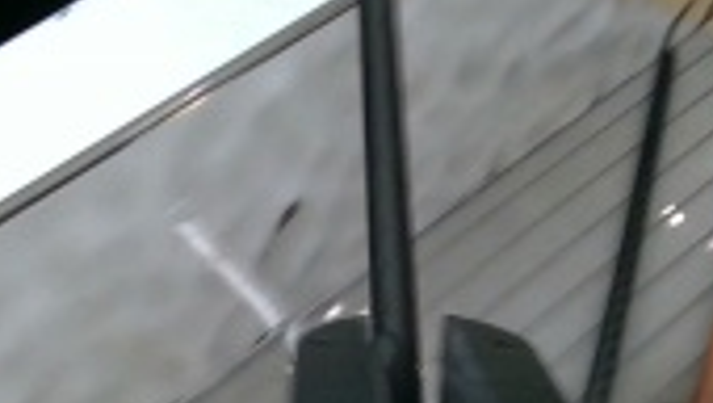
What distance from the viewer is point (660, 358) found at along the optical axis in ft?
0.65

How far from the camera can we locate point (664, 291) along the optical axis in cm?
20.9

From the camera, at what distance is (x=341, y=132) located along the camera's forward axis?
0.19 meters

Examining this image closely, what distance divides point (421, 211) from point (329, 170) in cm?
3.7

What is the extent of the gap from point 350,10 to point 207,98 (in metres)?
0.03

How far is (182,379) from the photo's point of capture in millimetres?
199

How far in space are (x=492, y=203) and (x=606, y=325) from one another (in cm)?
4.4

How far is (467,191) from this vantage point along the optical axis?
9.17 inches

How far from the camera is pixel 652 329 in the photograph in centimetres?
20.3

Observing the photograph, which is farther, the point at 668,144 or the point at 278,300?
the point at 668,144

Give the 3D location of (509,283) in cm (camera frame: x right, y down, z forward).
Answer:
(3.6, 2.0, 21.5)

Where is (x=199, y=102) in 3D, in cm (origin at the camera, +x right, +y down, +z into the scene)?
(-2.8, -1.7, 16.2)

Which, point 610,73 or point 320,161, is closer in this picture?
point 320,161

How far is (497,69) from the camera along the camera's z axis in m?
0.22

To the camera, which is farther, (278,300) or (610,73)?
(610,73)

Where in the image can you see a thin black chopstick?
[383,199]

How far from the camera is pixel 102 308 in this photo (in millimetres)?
172

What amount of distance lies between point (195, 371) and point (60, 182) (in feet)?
0.22
